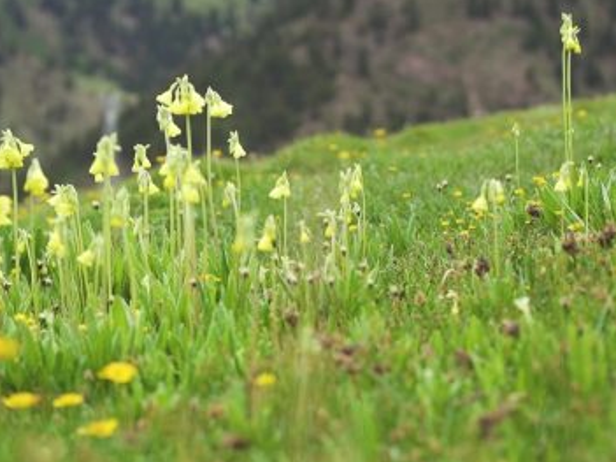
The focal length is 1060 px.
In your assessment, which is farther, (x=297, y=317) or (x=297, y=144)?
(x=297, y=144)

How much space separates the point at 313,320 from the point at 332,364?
3.03 ft

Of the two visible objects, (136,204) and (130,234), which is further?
(136,204)

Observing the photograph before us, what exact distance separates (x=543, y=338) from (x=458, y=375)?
378 mm

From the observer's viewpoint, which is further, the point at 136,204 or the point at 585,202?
the point at 136,204

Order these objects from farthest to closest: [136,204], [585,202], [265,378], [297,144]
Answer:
[297,144] > [136,204] > [585,202] > [265,378]

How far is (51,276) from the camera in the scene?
7.56m

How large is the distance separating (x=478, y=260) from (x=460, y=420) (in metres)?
1.89

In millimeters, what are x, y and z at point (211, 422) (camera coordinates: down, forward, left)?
(782, 4286, 394)

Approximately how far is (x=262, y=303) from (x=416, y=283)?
2.94 ft

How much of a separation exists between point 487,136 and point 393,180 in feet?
42.8

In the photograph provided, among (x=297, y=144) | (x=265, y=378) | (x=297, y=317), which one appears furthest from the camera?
(x=297, y=144)

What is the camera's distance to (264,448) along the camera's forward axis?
4056 mm

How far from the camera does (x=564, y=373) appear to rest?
4328 millimetres

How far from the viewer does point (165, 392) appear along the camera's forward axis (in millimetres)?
4489

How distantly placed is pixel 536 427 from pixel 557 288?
5.44 feet

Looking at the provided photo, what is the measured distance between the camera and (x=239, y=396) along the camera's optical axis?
4271 mm

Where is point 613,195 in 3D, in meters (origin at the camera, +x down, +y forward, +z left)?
(-0.23, 7.12, -1.98)

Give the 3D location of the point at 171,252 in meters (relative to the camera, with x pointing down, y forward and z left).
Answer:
(0.14, 7.08, 0.92)

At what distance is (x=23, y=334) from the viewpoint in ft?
16.7

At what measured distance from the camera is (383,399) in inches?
173

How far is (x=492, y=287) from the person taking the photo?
18.0 ft

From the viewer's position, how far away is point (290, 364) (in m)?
4.57
